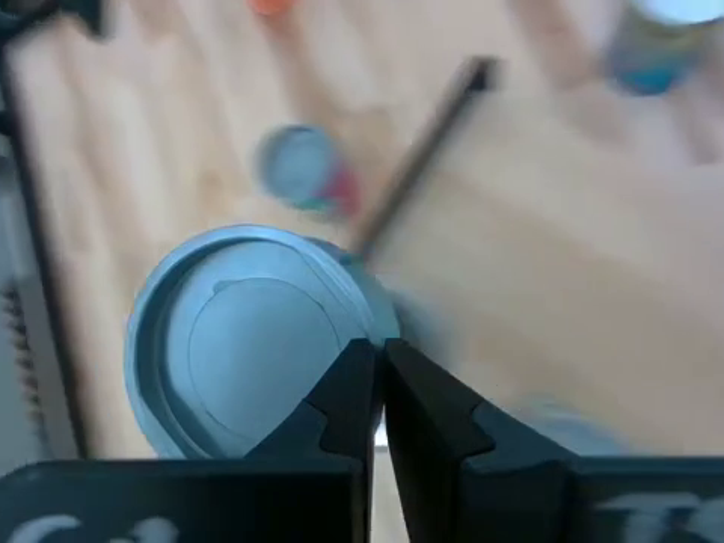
Q: distance between the spot at (118, 216) and the can at (246, 340), in millimeters? Digits only.

476

Who is nearer to the camera, the spot at (484, 300) or the spot at (118, 216)?

spot at (484, 300)

How much distance separates the camera from the can at (246, 340), in millimeters? Digits only.

122

What's the range from the camera to the spot at (86, 380), in millimeters? Digits only.

507

Tell me if the spot at (70, 338) is farther away than the spot at (325, 355).

yes

Looking at this photo, what's the depth of the spot at (296, 225), in millimeters? Digits only.

473

